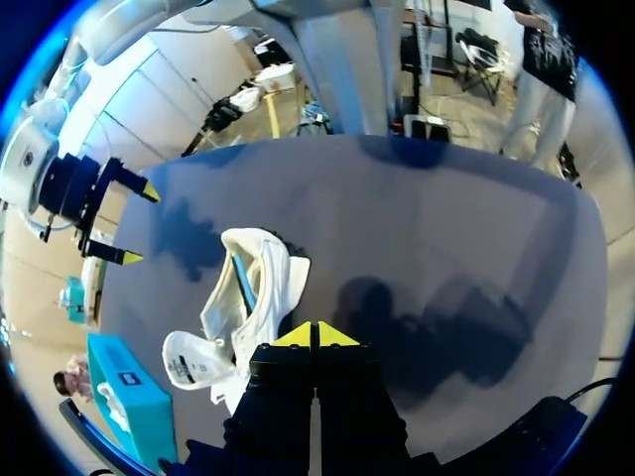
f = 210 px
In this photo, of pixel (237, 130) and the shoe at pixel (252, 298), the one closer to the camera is the shoe at pixel (252, 298).
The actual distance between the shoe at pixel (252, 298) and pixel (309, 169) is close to 25 cm.
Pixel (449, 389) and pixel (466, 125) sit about 171 cm from each other.
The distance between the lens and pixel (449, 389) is 19 cm.
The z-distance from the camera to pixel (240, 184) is 40 cm.
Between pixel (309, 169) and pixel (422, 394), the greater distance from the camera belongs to pixel (309, 169).
